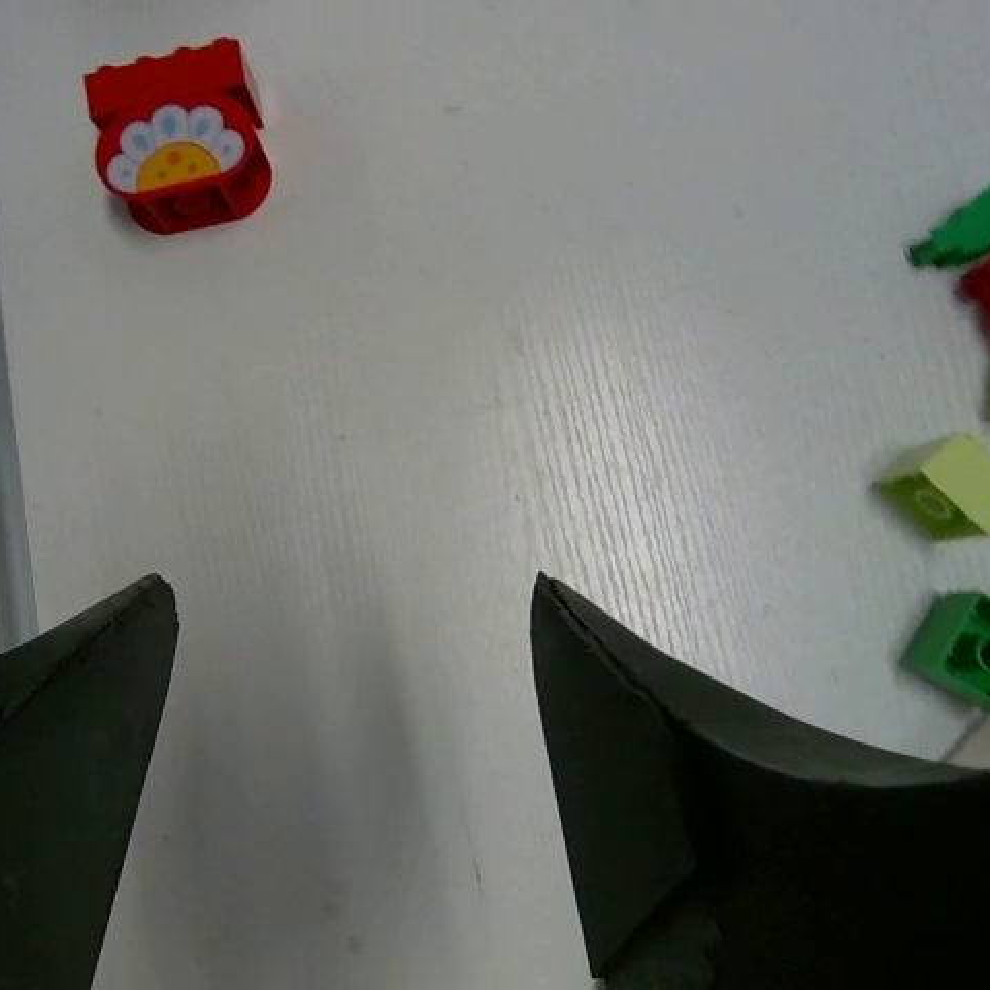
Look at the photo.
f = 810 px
If the image were cropped to keep only x < width / 2, would the green brick at pixel (947, 485) be cut out?
yes
If a tag for the gripper must sit beside it facing away from the green brick at pixel (947, 485), should it go on the gripper's right or left side?
left
